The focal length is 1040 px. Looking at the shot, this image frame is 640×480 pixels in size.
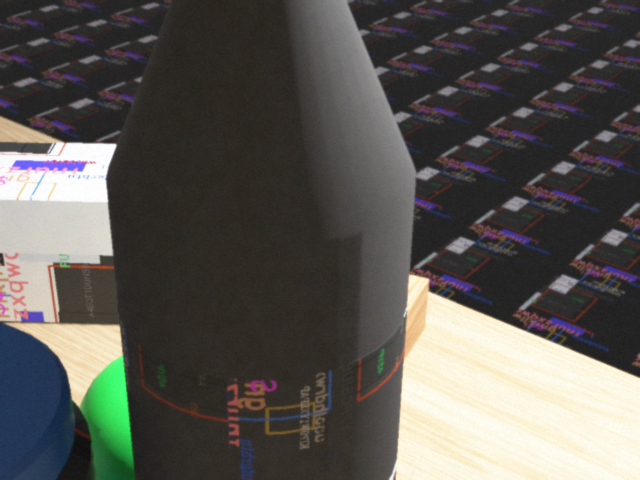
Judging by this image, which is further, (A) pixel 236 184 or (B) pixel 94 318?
(B) pixel 94 318

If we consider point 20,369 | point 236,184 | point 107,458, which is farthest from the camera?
point 107,458

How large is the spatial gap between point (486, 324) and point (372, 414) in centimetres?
27.3

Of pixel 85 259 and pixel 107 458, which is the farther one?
pixel 85 259

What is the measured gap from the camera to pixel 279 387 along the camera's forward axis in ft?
0.799

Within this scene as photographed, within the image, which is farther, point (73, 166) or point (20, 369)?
point (73, 166)

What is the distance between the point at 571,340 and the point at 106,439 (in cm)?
127.5

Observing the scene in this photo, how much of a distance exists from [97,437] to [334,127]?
19.7 cm

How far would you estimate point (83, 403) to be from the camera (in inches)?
15.36

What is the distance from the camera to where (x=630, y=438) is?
454 millimetres

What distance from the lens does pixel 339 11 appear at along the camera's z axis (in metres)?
0.229

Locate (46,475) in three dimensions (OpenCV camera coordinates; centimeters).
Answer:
(-6.4, 5.5, 24.4)

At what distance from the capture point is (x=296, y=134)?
0.730 feet

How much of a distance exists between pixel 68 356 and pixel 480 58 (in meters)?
2.228

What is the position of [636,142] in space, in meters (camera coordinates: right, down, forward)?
(0.663, -0.204, 2.182)

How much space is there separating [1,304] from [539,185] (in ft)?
5.258

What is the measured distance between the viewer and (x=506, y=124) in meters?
2.253

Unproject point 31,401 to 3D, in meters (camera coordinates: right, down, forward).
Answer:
(-0.070, 0.039, 0.253)

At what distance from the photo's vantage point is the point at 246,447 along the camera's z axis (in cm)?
25.2

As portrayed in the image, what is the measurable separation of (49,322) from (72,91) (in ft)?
6.378

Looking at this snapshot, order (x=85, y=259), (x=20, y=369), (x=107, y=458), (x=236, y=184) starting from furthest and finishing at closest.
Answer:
(x=85, y=259), (x=107, y=458), (x=20, y=369), (x=236, y=184)

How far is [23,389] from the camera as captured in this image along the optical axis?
0.844 feet

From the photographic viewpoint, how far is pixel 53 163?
0.519 meters
